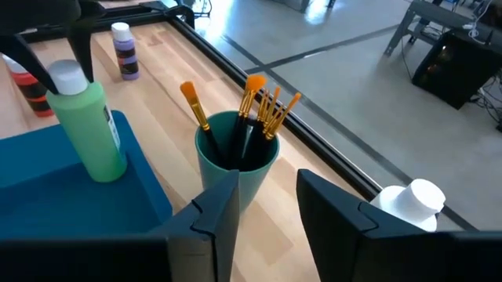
> Scrolling through this picture from its lower end, which of the white bottle @ <413, 203> or the light-green bottle @ <81, 109> do you come across first?
the white bottle
> Would turning the camera right swing it toward or away from the white bottle @ <413, 203>?
toward
> To centre the light-green bottle @ <81, 109> by extending the frame, which side should I extend, right or left?
left
> Scanning this photo from bottom to top, which of the light-green bottle @ <81, 109> or the white bottle @ <413, 203> do you reach last?
the light-green bottle
> Seen from behind a backlit sign showing this photo, does the white bottle @ <413, 203> appear to the right or left of the light-green bottle @ <81, 109>?
left
